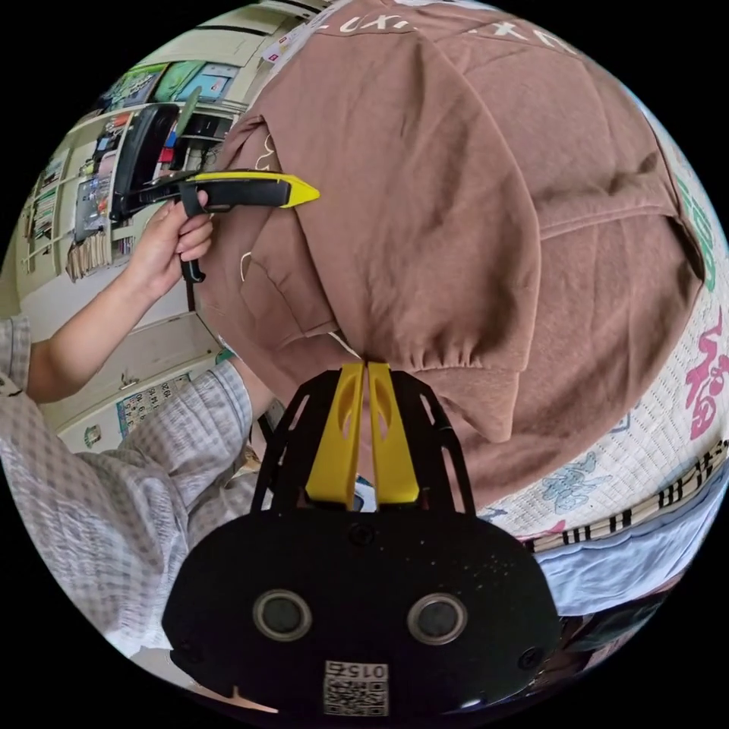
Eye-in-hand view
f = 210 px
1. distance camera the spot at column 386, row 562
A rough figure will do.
0.04 metres.
